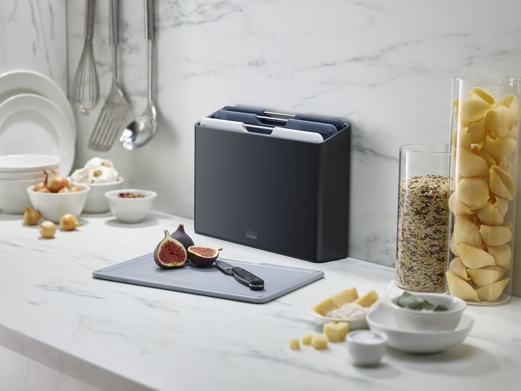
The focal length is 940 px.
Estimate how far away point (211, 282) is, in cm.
151.1
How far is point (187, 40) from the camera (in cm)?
189.2
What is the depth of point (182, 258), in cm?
159.0
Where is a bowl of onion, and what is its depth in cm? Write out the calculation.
Location: (59, 201)
Edges: (33, 205), (88, 196)
Apparent size = √((88 - 33)² + (205 - 196)²) = 56 px
True size ≈ 11.2 cm
Depth = focal length · true size / apparent size = 940 · 11.2 / 56 = 188.0 cm
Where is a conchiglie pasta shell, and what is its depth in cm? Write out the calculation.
Location: (474, 256)
Edges: (456, 246), (494, 264)
Apparent size = √((494 - 456)² + (264 - 246)²) = 42 px
True size ≈ 6.4 cm
Depth = focal length · true size / apparent size = 940 · 6.4 / 42 = 143.2 cm
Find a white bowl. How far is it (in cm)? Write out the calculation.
Location: (417, 336)
Edges: (369, 327), (464, 339)
Apparent size = √((464 - 369)² + (339 - 327)²) = 96 px
True size ≈ 12.7 cm
Depth = focal length · true size / apparent size = 940 · 12.7 / 96 = 124.4 cm
